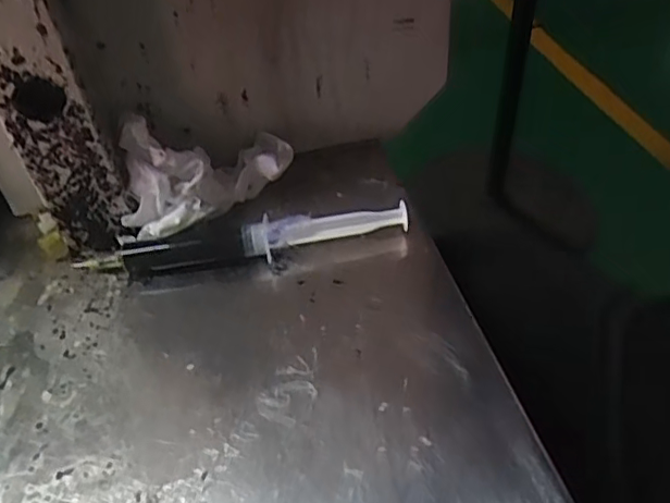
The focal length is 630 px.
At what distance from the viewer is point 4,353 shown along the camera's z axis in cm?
30.9

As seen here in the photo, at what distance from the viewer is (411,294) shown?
0.323 m

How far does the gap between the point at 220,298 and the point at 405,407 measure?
111mm

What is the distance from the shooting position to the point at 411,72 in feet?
1.548

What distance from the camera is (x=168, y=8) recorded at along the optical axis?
0.312m

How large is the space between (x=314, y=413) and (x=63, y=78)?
184mm

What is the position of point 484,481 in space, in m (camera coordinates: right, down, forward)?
(0.059, 0.091, 0.250)

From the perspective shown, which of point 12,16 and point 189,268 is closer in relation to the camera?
point 12,16

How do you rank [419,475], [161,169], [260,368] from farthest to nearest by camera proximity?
1. [161,169]
2. [260,368]
3. [419,475]

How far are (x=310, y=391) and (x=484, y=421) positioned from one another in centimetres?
7.6

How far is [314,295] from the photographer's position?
32.2 cm

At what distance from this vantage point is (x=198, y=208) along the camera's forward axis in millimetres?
344

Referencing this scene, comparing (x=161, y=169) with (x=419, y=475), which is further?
(x=161, y=169)

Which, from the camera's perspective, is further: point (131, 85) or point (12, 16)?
point (131, 85)

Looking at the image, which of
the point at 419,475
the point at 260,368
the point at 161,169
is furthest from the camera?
the point at 161,169

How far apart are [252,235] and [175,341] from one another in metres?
0.067

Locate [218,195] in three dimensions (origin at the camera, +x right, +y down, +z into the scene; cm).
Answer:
(-6.6, -3.2, 35.7)

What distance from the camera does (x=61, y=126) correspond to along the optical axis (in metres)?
0.297

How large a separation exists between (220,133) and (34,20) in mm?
125

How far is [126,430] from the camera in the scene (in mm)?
275

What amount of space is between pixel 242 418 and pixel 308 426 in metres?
0.030

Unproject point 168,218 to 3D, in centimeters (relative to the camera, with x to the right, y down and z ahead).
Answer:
(-8.8, -1.7, 33.3)

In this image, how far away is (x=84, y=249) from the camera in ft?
1.150
